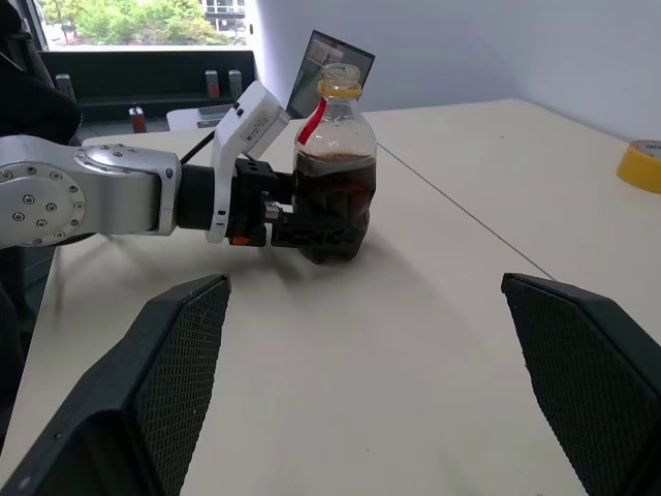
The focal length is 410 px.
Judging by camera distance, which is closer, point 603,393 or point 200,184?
point 603,393

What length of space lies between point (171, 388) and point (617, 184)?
568 millimetres

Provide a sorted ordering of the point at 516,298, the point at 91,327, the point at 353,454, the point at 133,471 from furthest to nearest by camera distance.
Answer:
the point at 91,327, the point at 353,454, the point at 516,298, the point at 133,471

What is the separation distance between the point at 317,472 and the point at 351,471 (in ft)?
0.056

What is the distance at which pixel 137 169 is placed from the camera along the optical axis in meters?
0.262

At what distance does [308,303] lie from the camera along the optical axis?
11.79 inches

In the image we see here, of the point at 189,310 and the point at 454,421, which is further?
the point at 454,421

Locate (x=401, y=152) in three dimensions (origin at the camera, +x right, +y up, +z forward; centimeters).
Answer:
(10.0, 12.6, 53.2)

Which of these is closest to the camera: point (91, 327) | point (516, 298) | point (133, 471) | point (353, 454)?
point (133, 471)

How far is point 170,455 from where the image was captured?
6.7 cm

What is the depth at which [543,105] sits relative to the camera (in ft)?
2.313

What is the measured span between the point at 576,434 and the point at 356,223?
0.840 ft

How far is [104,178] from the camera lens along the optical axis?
0.816 ft

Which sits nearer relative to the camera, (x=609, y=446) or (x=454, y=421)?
(x=609, y=446)

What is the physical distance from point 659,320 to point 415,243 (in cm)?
18.9

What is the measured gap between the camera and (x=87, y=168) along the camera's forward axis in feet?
0.808

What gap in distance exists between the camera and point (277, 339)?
0.271 m

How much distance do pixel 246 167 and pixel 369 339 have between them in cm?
14.9

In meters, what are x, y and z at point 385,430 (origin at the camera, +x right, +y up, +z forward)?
(0.033, -0.099, 0.222)

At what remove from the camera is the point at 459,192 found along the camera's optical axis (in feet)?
1.476

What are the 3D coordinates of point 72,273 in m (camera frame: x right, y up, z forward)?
(-0.198, -0.019, 0.316)

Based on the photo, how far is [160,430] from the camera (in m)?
0.064

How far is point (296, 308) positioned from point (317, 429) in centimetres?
9.3
